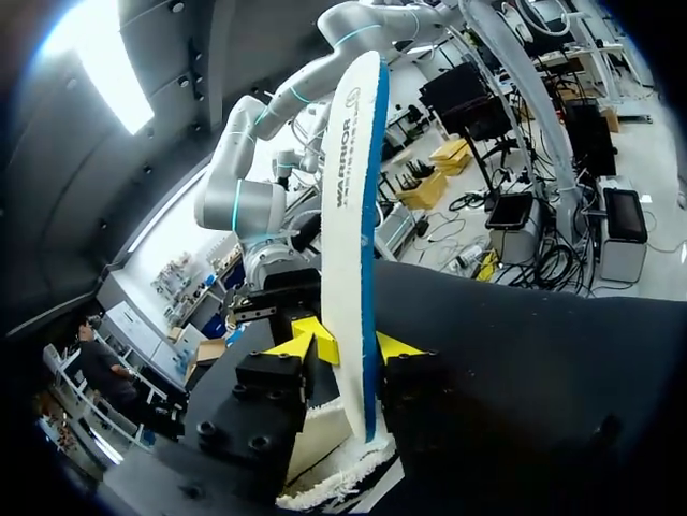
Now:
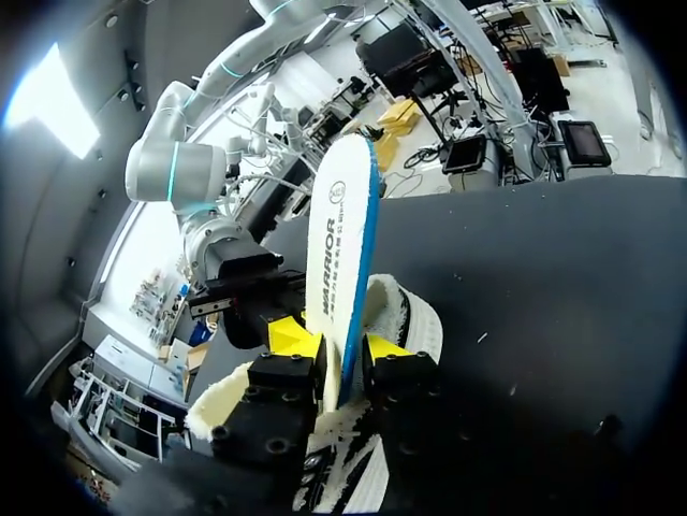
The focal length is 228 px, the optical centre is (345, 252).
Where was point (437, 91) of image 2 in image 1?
[491, 136]
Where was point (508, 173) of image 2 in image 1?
[548, 235]
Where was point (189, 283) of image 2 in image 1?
[216, 276]
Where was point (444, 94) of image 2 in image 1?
[498, 139]
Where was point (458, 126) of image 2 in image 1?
[508, 179]
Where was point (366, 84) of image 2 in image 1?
[423, 115]
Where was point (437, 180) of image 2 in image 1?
[479, 228]
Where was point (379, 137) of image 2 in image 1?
[429, 174]
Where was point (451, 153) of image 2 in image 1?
[496, 206]
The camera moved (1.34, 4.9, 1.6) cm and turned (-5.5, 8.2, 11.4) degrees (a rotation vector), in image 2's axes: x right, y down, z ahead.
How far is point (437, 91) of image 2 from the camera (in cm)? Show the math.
Same point in image 1: (491, 136)
Lens distortion: too large to triangulate
Depth by eye ≈ 158.6 cm
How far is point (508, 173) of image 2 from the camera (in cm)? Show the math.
Same point in image 1: (548, 235)
Lens distortion: too large to triangulate
Depth by eye ≈ 84.1 cm
